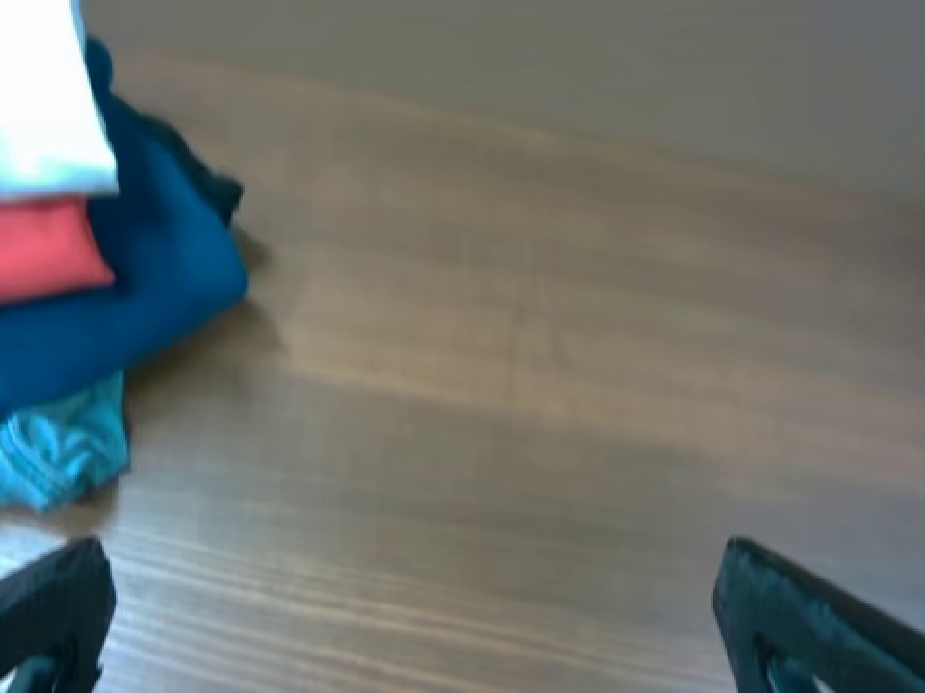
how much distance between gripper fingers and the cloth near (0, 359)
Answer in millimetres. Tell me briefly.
Looks like 287 millimeters.
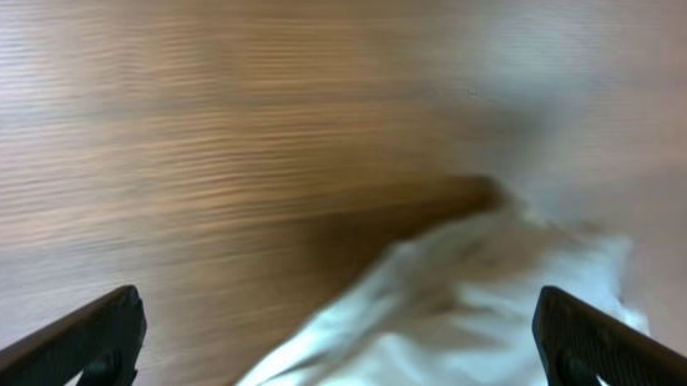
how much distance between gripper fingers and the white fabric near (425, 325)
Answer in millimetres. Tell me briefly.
Looks like 140 millimeters.
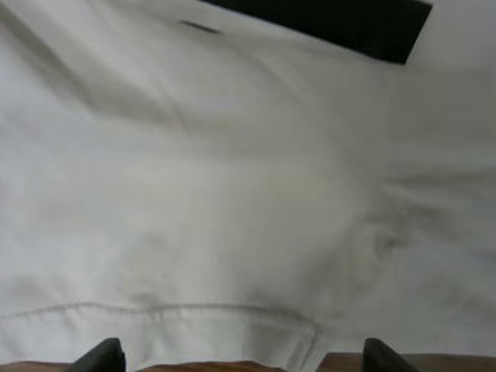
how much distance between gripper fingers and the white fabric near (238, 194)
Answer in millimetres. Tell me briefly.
Looks like 79 millimeters.
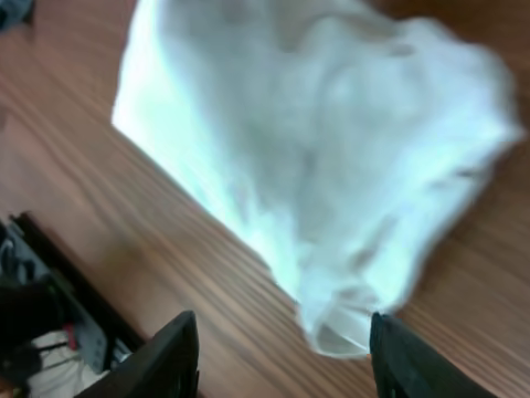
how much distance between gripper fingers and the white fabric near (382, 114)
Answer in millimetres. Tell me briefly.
Looks like 128 millimeters.
